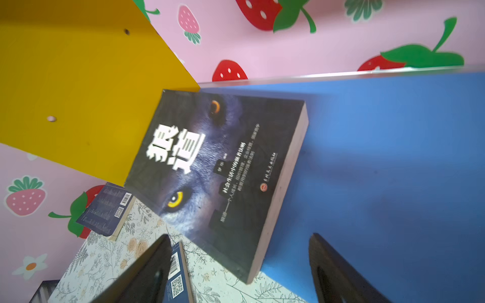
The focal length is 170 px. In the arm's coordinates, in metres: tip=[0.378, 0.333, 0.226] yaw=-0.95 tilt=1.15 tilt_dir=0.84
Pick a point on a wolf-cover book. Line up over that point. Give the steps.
Wolf-cover book: at (215, 162)
Where the gripper would land: (263, 253)
Error right in the image ≈ -0.038 m
Error up in the image ≈ 0.075 m
Image right, in the arm's axes = (cos(yaw), sin(yaw)) = (cos(-0.95), sin(-0.95)) = (0.582, -0.813)
Image up, in the arm's axes = (-sin(yaw), cos(yaw)) = (0.813, 0.582)
Move = error right · image right + error up · image up = -0.038 · (0.582, -0.813) + 0.075 · (0.813, 0.582) = (0.039, 0.075) m
New position = tip + move = (0.378, 0.333) + (0.039, 0.075) = (0.417, 0.408) m
Distance to move = √(0.039² + 0.075²) = 0.085 m
Lined up before the move (within 0.02 m)? 0.085 ≥ 0.02, so no
